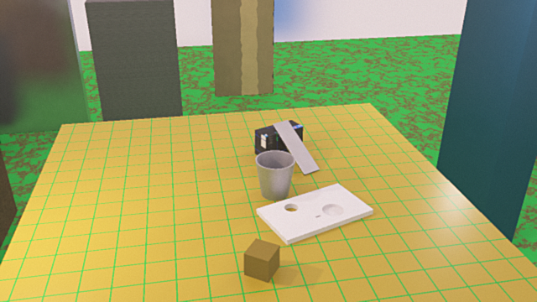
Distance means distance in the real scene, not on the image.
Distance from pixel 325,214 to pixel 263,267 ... 221 mm
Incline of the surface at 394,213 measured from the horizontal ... 0°
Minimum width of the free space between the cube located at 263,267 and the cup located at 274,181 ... 184 mm
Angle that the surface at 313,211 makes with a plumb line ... 89°
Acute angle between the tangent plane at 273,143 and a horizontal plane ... 90°
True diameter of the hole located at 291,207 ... 30 mm
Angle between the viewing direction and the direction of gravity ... 63°
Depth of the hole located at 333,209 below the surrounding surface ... 8 mm
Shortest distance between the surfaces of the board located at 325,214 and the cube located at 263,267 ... 61 mm
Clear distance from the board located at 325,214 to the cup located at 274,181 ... 15 mm
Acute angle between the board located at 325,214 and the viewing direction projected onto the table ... 60°
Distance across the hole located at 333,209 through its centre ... 45 mm
